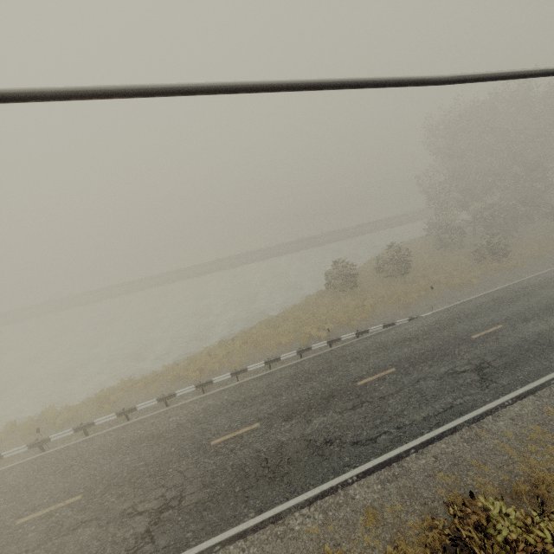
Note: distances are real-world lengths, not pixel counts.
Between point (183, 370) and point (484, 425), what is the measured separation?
15955 mm

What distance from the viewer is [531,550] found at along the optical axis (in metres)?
5.70

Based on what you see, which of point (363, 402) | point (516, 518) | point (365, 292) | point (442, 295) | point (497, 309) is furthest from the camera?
point (365, 292)

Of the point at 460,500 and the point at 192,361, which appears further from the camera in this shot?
the point at 192,361

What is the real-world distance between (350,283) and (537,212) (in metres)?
23.9

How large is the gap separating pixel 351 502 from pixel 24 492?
13.4 m

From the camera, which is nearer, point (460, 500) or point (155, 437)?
point (460, 500)

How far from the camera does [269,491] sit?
987cm

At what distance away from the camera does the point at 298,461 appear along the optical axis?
10.7 metres

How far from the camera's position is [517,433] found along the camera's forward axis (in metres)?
10.3

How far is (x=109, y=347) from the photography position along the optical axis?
2555 cm

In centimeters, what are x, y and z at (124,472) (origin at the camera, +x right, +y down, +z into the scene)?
(-642, 821, 1165)

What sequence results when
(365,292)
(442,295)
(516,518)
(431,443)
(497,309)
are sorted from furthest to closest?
(365,292)
(442,295)
(497,309)
(431,443)
(516,518)

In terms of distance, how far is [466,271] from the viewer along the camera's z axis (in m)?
24.2

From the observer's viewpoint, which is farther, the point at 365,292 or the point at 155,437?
the point at 365,292

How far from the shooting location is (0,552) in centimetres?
957

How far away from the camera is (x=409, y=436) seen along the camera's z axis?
1084 cm

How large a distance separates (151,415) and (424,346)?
15.4 m

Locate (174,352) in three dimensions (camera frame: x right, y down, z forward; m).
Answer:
(-8.10, 5.98, 21.88)

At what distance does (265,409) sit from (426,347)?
374 inches

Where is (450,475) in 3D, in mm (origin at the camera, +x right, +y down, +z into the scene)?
(5884, 6735, 9391)
